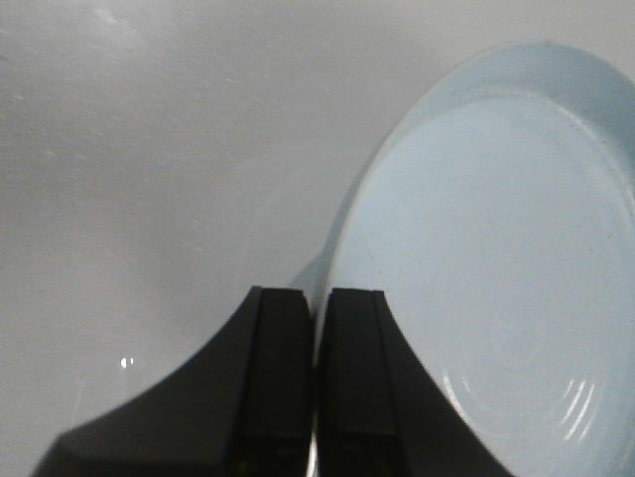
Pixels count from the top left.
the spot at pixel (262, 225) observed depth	0.213 m.
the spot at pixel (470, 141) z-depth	0.151 m.
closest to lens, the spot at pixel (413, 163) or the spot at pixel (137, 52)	The spot at pixel (413, 163).
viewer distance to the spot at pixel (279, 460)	0.072 m.
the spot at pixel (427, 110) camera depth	0.140 m.
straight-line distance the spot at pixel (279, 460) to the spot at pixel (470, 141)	0.111 m.
